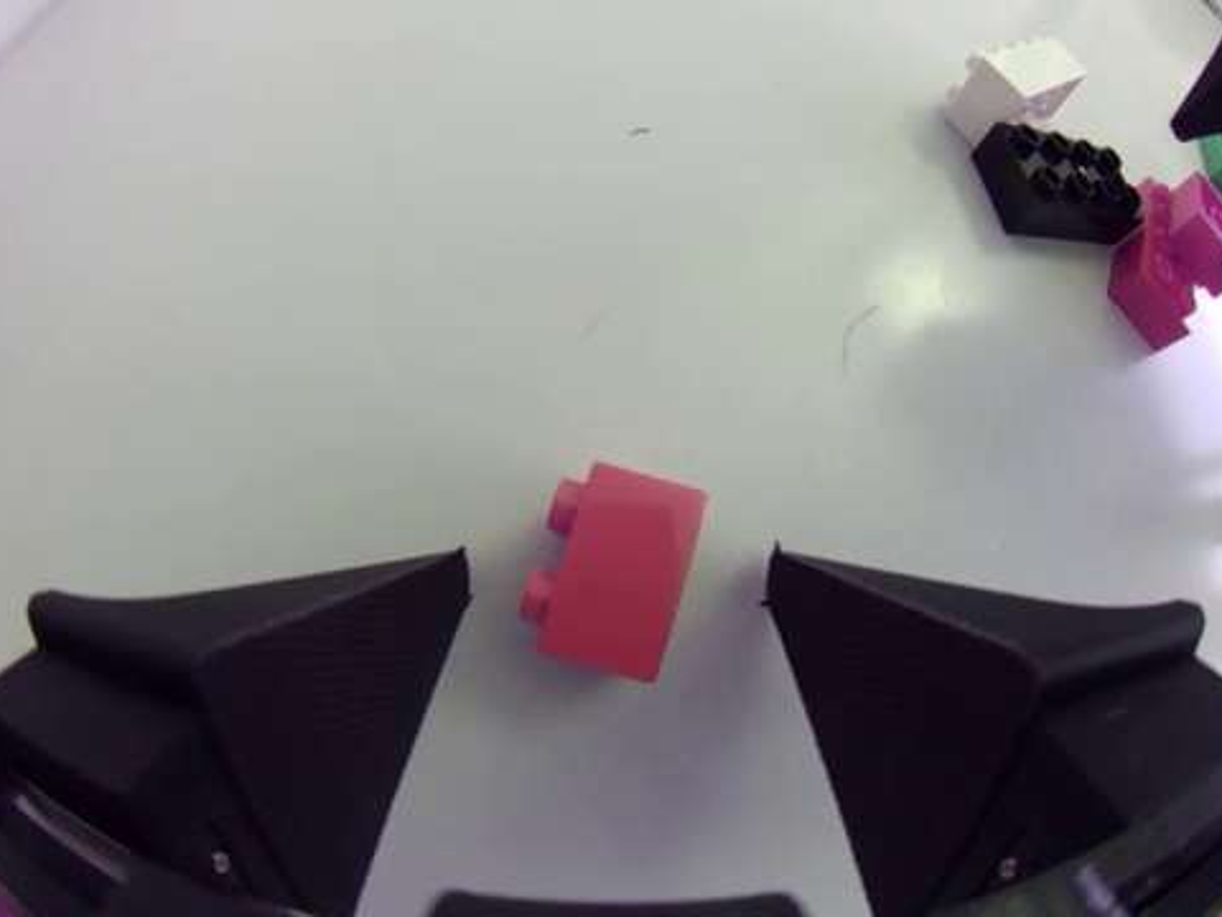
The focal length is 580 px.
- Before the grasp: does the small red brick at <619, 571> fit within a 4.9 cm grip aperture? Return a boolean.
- True
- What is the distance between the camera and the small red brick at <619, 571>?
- Maybe 8.6 cm.
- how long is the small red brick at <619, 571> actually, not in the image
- It comes to about 3.1 cm.
